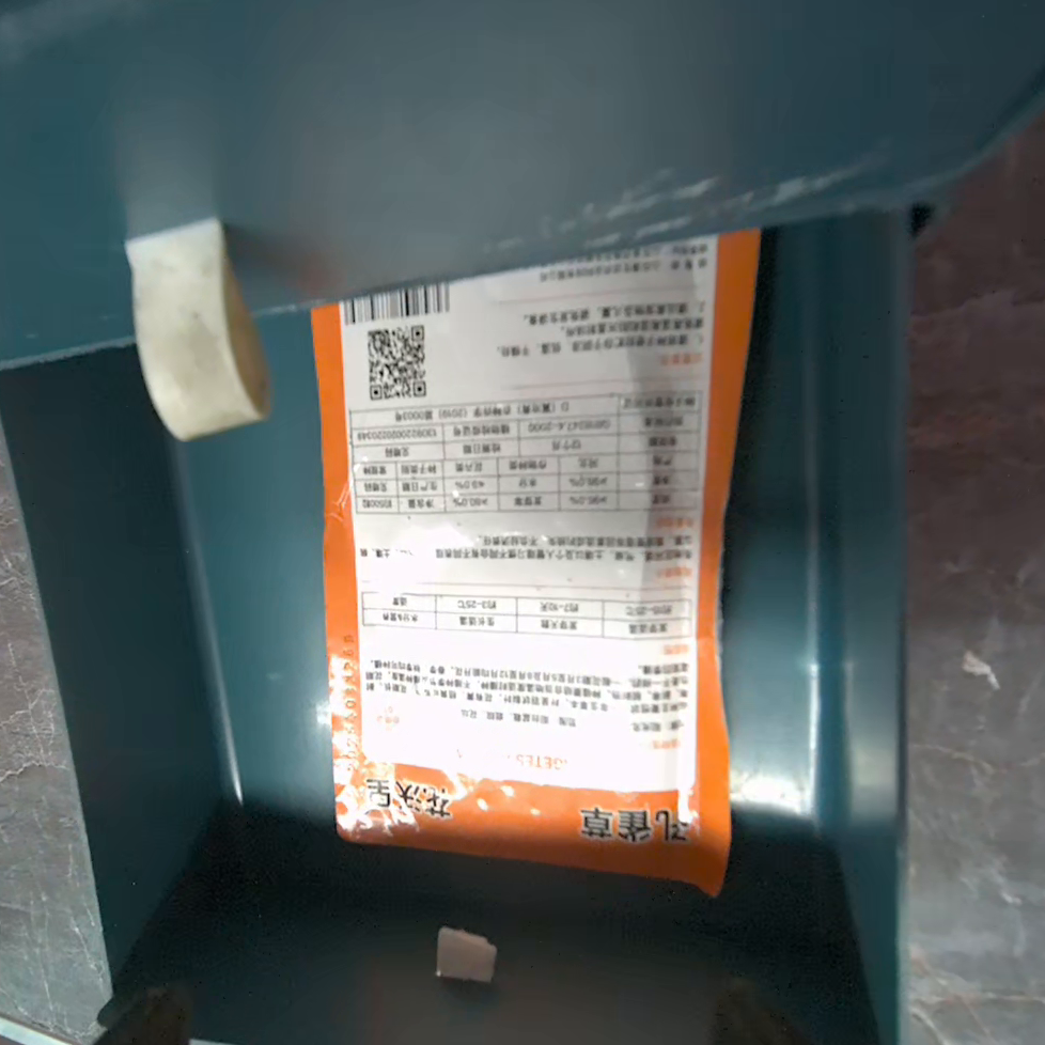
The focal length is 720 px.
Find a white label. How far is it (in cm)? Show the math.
Pixel: (525, 385)
Edges: (352, 503), (699, 515)
Apparent span = √((699 - 352)² + (515 - 503)²) = 347 px
Physical span ≈ 9.5 cm
Depth = focal length · physical span / apparent span = 720 · 9.5 / 347 = 19.7 cm
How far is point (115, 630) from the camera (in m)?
0.204
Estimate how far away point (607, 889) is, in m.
0.205
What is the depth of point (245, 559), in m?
0.226
